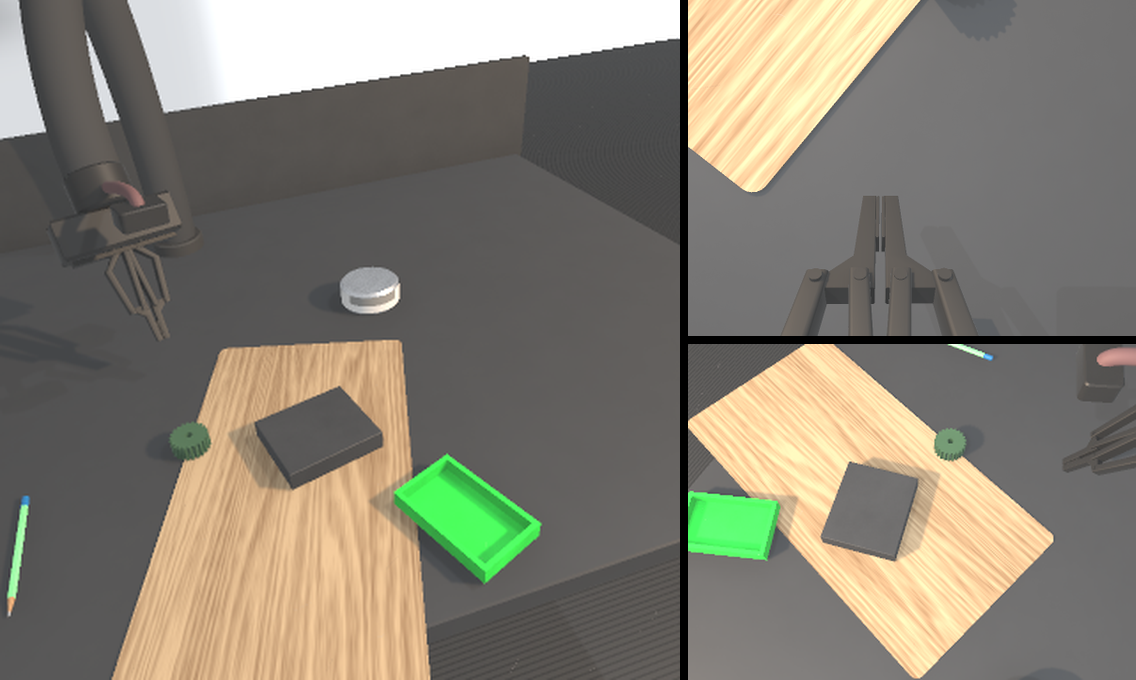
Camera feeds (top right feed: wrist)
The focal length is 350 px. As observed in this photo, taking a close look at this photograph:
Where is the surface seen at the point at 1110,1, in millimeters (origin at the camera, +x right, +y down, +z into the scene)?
(123, -104, 227)

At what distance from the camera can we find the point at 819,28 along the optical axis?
0.661 feet

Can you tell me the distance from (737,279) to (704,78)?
0.121 m

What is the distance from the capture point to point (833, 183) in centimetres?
21.1

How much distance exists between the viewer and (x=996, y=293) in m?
0.231

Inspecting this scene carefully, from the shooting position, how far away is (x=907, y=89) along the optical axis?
0.213 m

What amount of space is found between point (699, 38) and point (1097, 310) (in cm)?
30.0

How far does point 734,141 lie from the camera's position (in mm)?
199

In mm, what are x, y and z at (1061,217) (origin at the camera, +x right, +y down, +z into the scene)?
(96, 32, 233)

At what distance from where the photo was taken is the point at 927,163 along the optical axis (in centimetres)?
21.8

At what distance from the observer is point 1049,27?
0.223m

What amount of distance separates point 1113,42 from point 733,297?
0.932 ft

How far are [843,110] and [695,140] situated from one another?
8.8 centimetres

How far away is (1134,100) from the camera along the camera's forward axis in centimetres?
23.4

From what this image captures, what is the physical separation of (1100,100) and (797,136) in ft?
0.627

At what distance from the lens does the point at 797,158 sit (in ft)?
0.679

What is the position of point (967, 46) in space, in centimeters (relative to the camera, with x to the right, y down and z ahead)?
(3.3, -7.4, 21.7)
